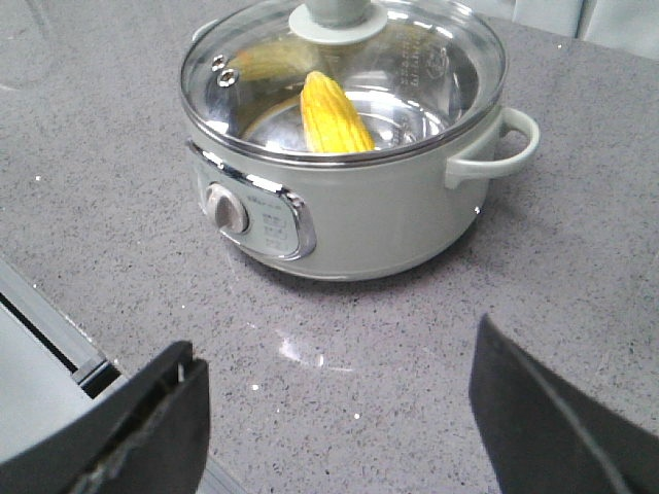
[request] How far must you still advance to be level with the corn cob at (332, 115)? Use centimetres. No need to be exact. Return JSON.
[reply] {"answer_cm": 33}
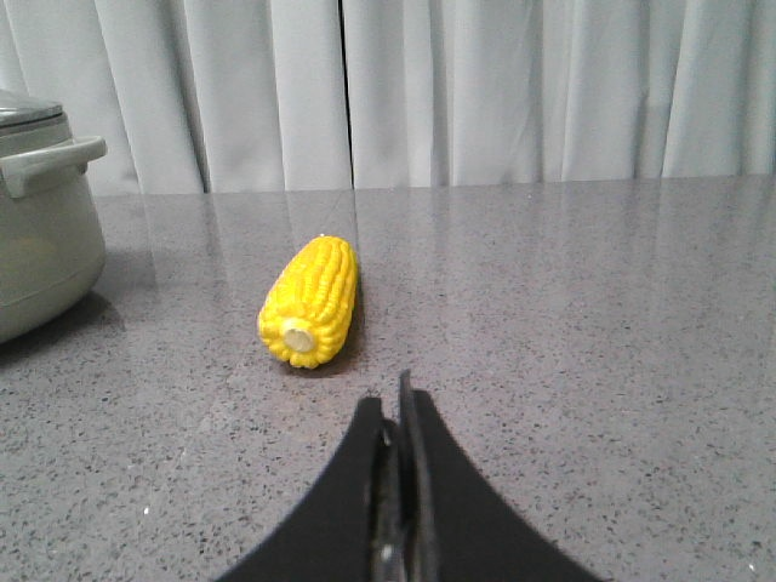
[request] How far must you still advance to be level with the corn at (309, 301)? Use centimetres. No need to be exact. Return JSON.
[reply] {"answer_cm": 21}
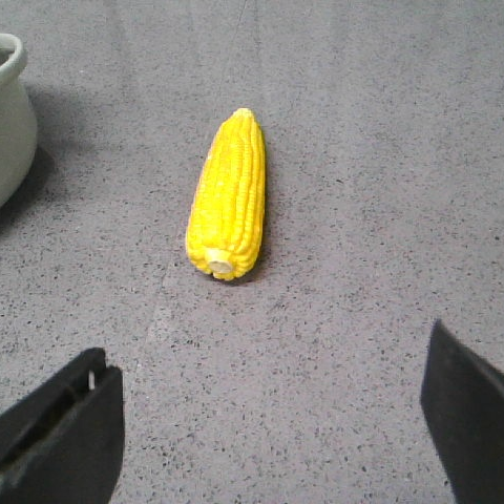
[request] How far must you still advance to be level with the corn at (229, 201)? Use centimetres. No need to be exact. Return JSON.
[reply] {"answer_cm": 24}
